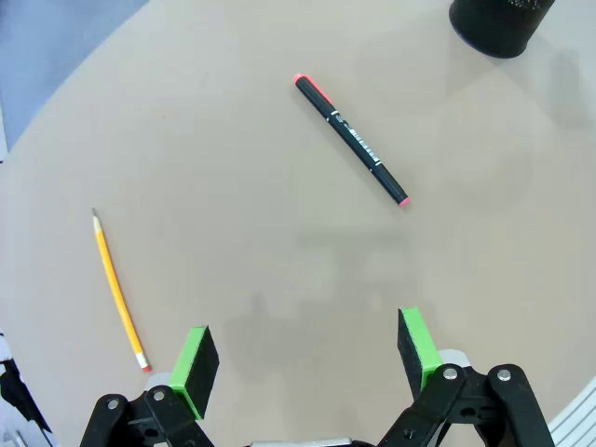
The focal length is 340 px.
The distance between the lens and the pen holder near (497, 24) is 20.3 centimetres.
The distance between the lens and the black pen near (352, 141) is 24.6 centimetres.
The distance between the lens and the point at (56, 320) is 28.5 centimetres.
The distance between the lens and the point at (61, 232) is 29.2 centimetres.
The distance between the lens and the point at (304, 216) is 25.5 centimetres.
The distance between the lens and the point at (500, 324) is 22.3 centimetres.
